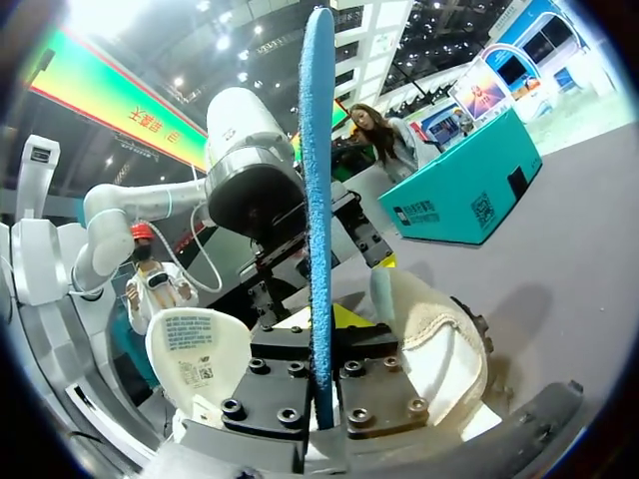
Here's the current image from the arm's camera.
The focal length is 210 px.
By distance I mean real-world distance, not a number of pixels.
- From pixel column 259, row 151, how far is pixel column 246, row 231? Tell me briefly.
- Around 0.07 meters, point to point.
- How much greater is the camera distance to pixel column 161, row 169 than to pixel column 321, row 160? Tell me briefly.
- Roughly 4.38 meters.
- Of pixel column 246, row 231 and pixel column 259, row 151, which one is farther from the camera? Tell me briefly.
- That's pixel column 246, row 231.
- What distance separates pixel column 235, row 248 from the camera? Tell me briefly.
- Roughly 2.60 meters.
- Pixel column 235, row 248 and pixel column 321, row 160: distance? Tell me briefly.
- Estimated: 2.80 meters.
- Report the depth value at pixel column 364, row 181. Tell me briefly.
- Around 2.56 meters.
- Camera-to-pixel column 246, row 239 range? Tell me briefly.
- Approximately 2.62 meters.
